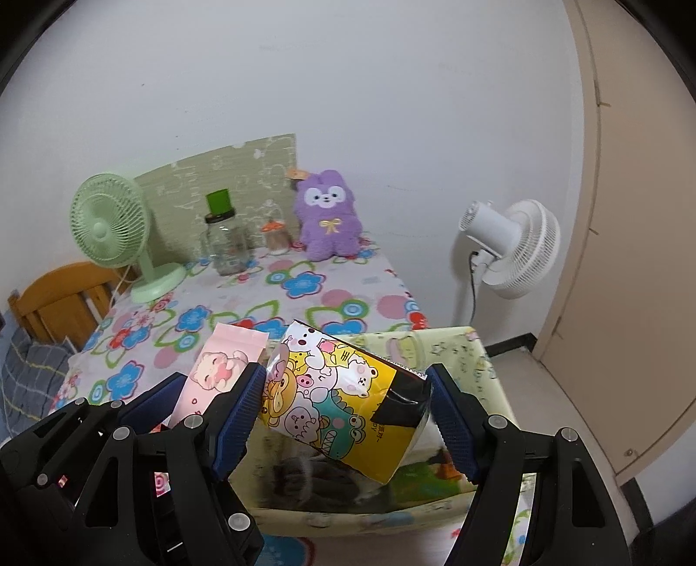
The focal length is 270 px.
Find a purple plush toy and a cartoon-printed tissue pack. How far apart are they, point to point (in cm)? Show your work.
Purple plush toy: pixel (332, 228), depth ≈ 55.5 cm
Cartoon-printed tissue pack: pixel (332, 395), depth ≈ 10.1 cm
Difference in the image plane ≈ 18.7 cm
Depth difference = 55.5 - 10.1 = 45.4 cm
Straight-line distance = sqrt(difference in the image plane^2 + depth difference^2) = sqrt(18.7^2 + 45.4^2) = 49.1 cm
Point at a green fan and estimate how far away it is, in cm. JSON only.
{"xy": [119, 227], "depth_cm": 37.5}
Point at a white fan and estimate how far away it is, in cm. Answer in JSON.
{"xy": [520, 240], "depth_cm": 56.5}
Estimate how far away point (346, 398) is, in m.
0.10
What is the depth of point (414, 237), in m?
0.76
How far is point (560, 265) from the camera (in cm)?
88.8
